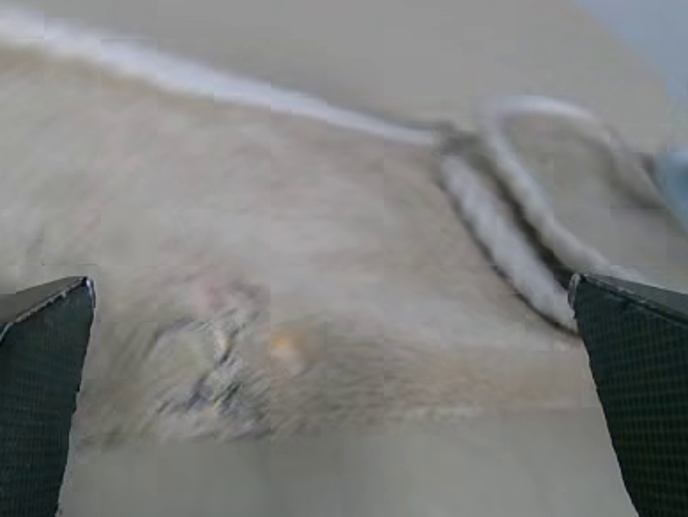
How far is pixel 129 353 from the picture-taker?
0.121 metres

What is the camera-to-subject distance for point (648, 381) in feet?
0.291

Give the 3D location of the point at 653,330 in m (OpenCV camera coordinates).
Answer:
(0.037, 0.009, 0.088)

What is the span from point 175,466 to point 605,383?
0.072 m

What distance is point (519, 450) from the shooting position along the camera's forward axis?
187 mm

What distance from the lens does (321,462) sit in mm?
145

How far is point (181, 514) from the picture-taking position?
0.389 ft

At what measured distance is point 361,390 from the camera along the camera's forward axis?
161mm

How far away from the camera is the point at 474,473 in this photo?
0.567 feet

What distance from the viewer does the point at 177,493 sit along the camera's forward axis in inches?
4.73

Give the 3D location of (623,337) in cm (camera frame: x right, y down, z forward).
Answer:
(3.6, 1.0, 9.5)

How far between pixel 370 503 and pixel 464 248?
10.2 cm

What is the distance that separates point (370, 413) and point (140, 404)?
0.192 feet

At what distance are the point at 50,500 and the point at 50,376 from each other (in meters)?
0.015

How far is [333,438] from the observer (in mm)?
150

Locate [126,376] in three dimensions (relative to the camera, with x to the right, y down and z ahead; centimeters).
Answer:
(-3.8, 2.1, 12.0)
